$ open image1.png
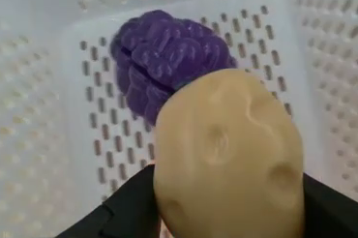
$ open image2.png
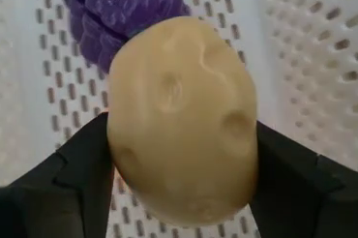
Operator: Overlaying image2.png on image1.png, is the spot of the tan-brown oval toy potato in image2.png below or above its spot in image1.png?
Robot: Above
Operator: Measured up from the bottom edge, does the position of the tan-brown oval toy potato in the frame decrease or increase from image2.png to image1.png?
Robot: Decrease
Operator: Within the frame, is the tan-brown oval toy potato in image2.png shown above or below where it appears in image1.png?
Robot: Above
